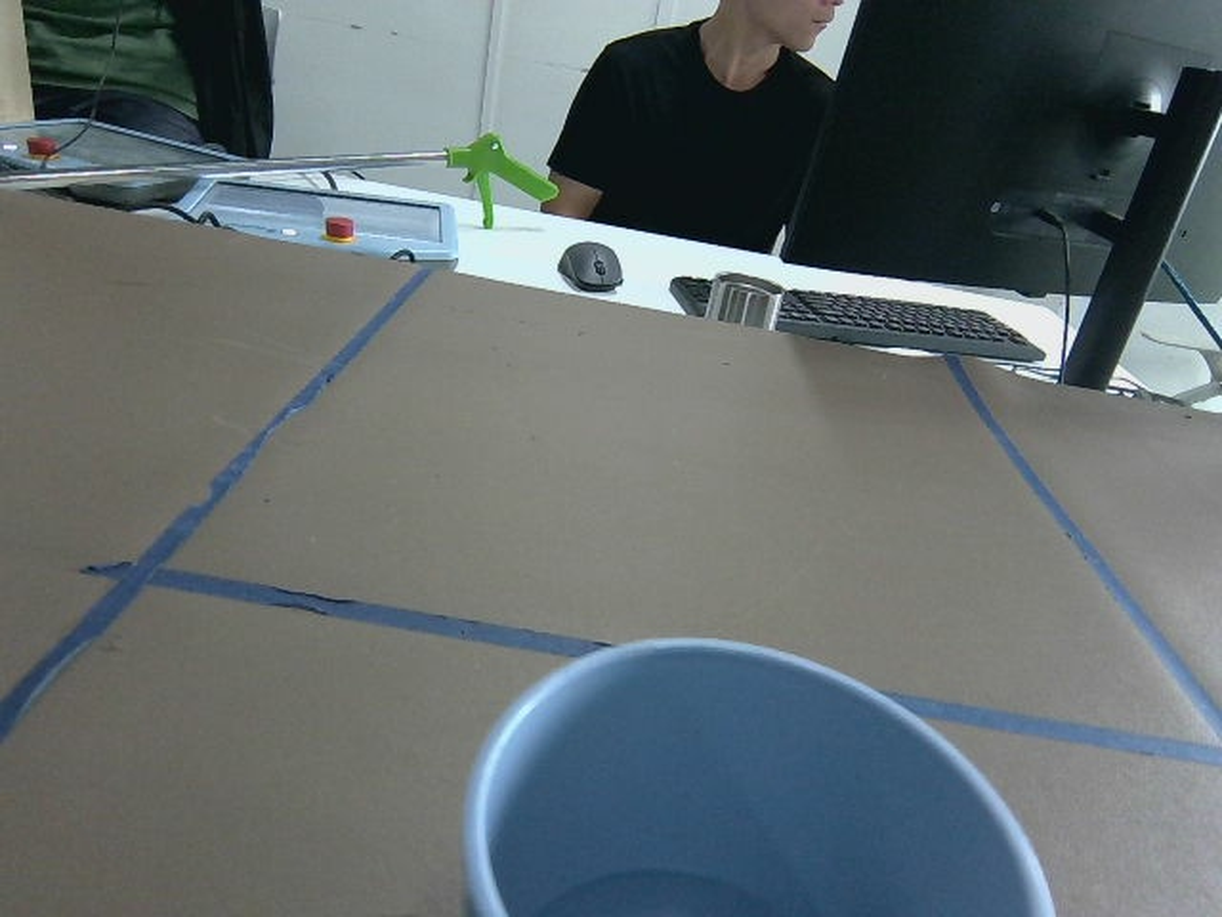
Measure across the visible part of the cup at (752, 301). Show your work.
True span ≈ 5.4 cm
Endpoints: (711, 293), (779, 307)
Span in pixels = √((779 − 711)² + (307 − 293)²) = 69 px
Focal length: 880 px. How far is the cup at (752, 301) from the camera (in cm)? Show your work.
Depth = focal length × true span / span in pixels = 880 × 5.4 / 69 = 68.9 cm
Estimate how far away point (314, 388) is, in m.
0.46
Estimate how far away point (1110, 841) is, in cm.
27.2
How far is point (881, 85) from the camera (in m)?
0.65
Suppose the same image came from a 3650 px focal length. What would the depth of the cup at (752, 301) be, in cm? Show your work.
Depth = focal length × true span / span in pixels = 3650 × 5.4 / 69 = 285.7 cm
